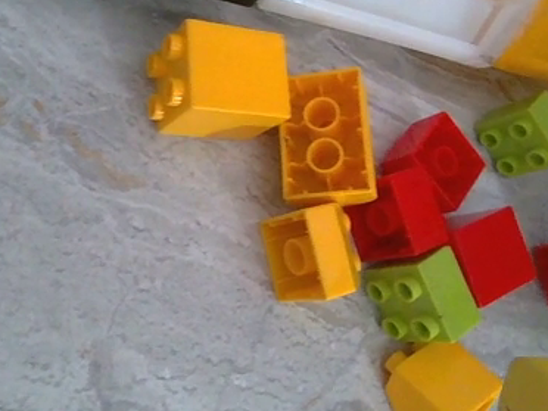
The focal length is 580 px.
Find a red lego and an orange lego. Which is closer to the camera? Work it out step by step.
Red lego: pixel (433, 143), depth ≈ 24.4 cm
Orange lego: pixel (329, 165), depth ≈ 22.0 cm
Comparison: 22.0 < 24.4
Answer: orange lego
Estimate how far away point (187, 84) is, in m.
0.189
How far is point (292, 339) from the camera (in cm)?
21.9
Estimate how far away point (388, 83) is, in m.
0.270
